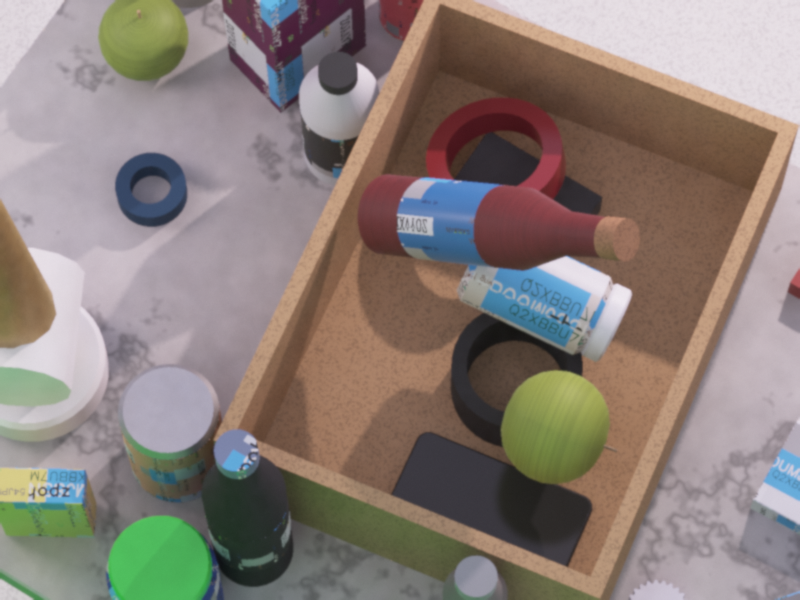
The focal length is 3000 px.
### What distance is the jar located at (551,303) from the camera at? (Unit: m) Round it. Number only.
2.2

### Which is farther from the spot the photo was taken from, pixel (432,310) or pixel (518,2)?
pixel (518,2)

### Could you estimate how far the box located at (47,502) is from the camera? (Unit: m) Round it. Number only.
2.2

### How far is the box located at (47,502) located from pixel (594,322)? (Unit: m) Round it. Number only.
0.4

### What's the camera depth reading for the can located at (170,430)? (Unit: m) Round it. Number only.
2.2

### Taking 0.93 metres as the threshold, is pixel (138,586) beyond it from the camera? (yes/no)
Yes

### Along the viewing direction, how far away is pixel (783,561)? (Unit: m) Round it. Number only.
2.3

